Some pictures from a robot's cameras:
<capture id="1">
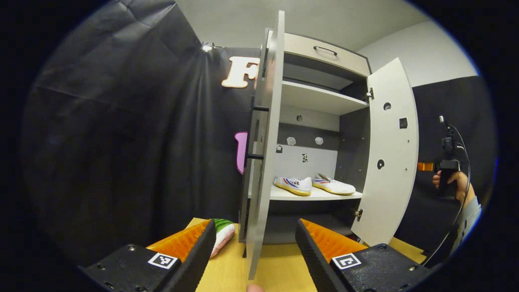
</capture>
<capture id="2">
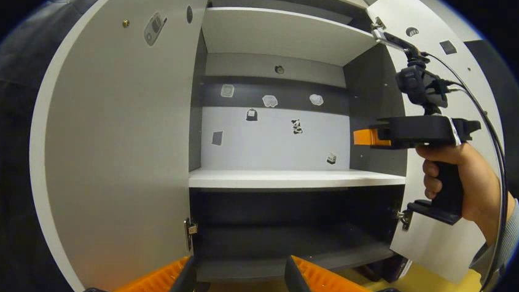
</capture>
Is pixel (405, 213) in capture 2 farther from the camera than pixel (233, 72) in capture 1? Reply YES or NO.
NO
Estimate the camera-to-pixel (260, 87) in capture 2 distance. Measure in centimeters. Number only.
57.0
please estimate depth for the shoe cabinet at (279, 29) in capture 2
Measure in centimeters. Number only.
46.1
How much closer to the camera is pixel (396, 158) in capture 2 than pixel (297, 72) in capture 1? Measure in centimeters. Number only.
29.8
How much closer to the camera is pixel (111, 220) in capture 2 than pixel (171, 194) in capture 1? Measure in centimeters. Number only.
65.1
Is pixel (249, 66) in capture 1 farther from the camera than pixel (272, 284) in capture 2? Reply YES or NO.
YES
